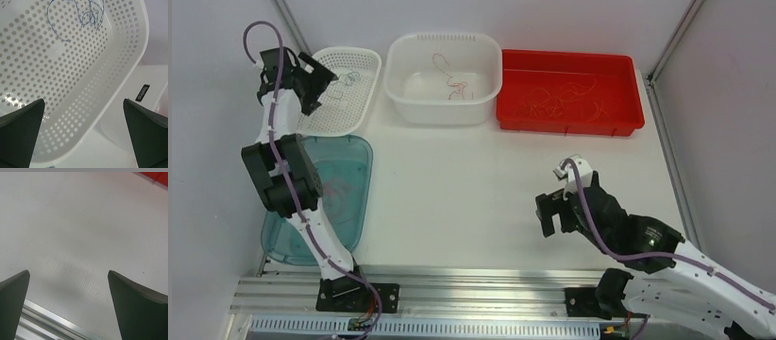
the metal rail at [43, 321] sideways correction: left 5.6 cm
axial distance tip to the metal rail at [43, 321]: 0.9 cm
